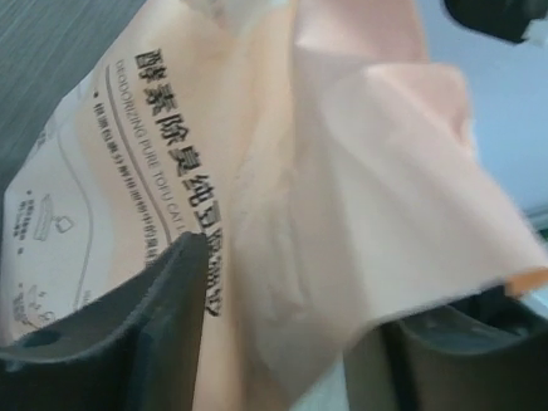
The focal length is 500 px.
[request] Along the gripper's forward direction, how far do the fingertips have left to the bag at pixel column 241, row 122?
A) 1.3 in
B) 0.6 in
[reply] A)
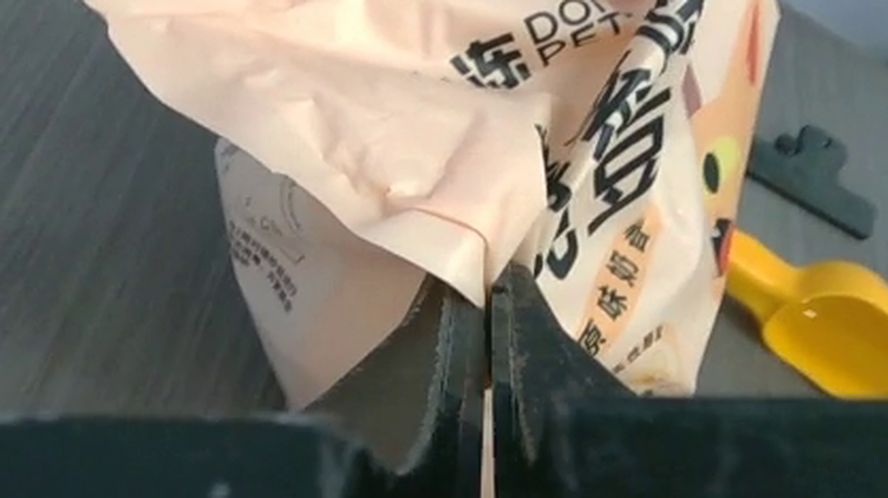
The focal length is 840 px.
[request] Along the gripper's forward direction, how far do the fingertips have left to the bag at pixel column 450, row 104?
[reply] 1.0 in
